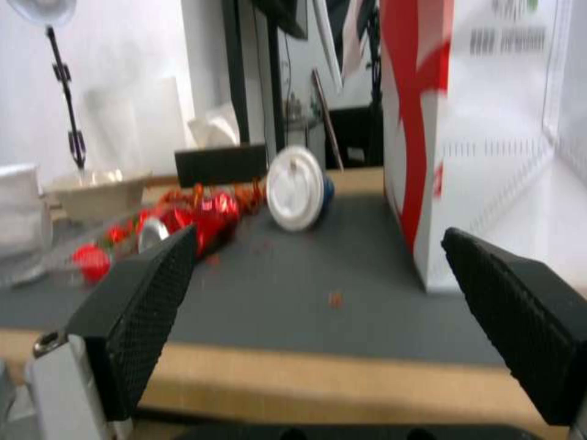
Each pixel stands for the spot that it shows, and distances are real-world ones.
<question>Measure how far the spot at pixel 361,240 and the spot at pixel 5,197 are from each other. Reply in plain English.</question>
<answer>The 3D distance between the spot at pixel 361,240 and the spot at pixel 5,197 comes to 65.6 centimeters.</answer>
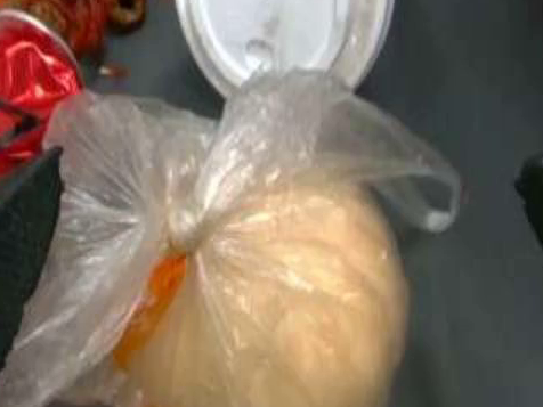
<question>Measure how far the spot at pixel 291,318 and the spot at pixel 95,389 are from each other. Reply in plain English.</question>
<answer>The 3D distance between the spot at pixel 291,318 and the spot at pixel 95,389 comes to 4.7 centimeters.</answer>
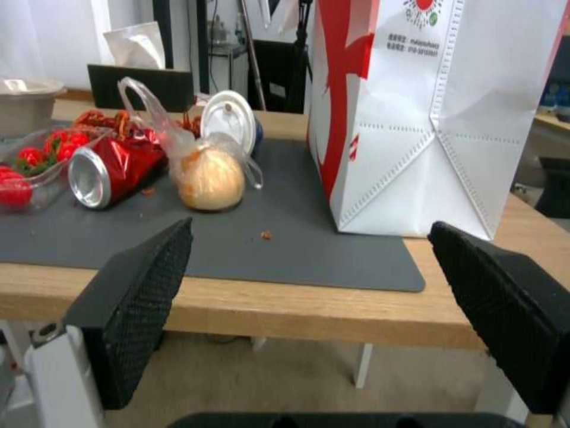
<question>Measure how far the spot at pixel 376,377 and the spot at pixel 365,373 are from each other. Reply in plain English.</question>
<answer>The 3D distance between the spot at pixel 376,377 and the spot at pixel 365,373 comes to 9.2 centimeters.</answer>
